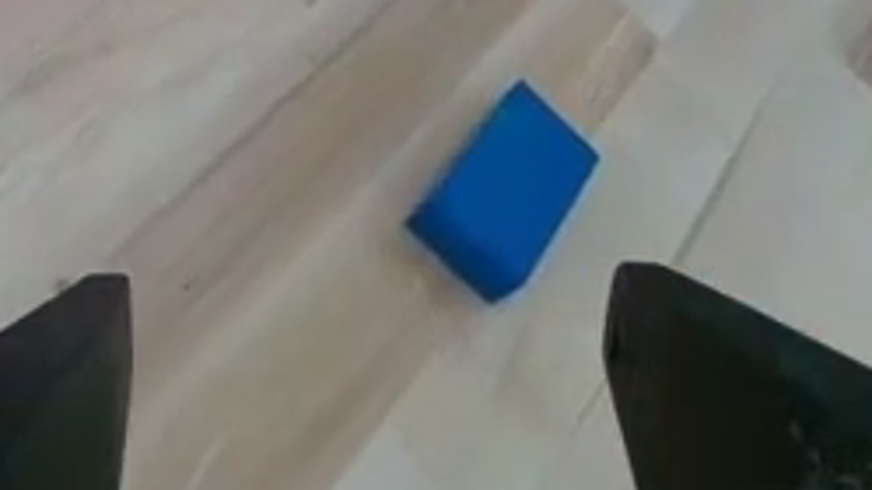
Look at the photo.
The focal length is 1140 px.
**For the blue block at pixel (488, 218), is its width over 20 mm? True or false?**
true

